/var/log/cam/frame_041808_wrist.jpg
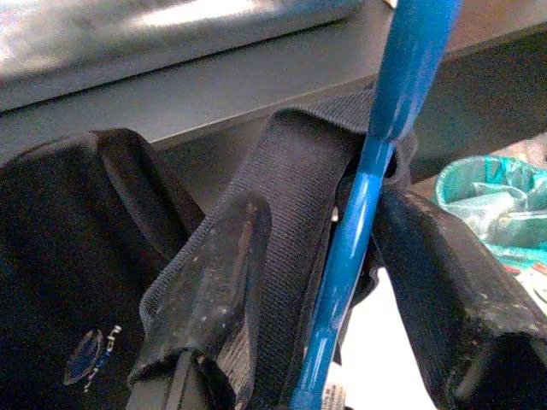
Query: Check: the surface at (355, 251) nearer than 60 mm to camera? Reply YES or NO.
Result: NO.
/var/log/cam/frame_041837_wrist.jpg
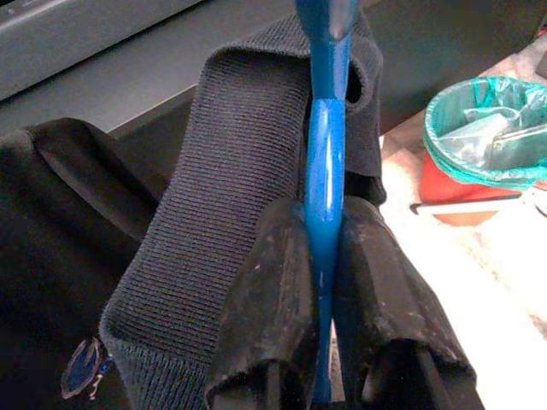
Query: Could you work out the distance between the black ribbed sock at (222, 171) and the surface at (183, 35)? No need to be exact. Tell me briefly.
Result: I get 474 mm.
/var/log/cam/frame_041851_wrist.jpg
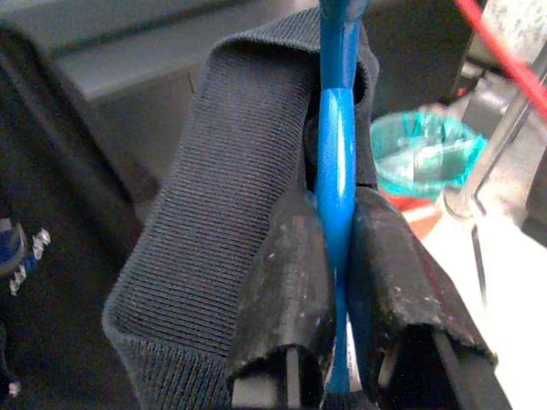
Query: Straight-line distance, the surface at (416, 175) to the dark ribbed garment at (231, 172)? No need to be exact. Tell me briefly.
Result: approx 734 mm
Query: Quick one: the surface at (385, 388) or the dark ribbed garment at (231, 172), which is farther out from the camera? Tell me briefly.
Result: Probably the dark ribbed garment at (231, 172).
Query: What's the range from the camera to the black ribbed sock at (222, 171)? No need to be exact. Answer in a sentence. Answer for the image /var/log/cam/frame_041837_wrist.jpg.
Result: The camera is 114 mm from the black ribbed sock at (222, 171).
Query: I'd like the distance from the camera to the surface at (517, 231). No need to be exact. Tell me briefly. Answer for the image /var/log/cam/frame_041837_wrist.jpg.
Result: Depth: 823 mm.
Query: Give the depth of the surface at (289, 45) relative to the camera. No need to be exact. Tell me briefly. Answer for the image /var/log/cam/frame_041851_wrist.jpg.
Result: About 115 mm from the camera.
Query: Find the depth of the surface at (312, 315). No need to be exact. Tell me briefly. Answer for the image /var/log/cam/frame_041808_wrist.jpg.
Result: The surface at (312, 315) sits about 107 mm away.
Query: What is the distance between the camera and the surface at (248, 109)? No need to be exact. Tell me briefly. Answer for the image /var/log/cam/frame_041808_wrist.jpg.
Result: Maybe 477 mm.
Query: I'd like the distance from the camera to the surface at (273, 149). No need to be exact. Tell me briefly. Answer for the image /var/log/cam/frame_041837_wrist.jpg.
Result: The camera is 115 mm from the surface at (273, 149).
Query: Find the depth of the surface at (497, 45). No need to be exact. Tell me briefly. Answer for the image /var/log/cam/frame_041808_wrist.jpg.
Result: 589 mm, roughly.
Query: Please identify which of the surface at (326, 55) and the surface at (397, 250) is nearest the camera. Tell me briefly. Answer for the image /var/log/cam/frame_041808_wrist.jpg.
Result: Should be the surface at (397, 250).
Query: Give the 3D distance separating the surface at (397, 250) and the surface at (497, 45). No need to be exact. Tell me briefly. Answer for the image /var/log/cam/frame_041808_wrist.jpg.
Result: I'd say 679 mm.
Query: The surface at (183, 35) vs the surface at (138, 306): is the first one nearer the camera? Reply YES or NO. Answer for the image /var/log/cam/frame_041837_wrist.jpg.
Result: NO.
